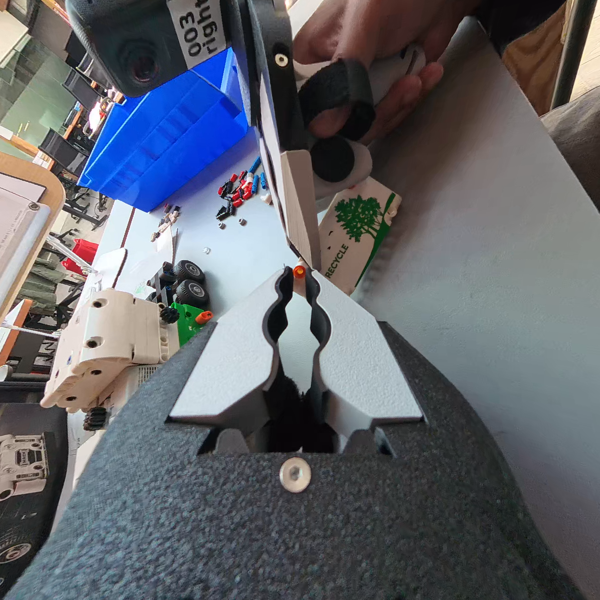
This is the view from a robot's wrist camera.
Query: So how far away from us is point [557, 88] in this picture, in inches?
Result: Roughly 19.3in.
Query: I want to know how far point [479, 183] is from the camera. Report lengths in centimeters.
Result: 14.4cm.
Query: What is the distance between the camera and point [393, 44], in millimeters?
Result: Looks like 145mm.
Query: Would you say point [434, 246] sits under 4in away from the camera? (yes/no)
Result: No.
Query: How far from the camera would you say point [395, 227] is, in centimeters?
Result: It's 16.6cm away.
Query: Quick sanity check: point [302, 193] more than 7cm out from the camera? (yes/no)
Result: Yes.
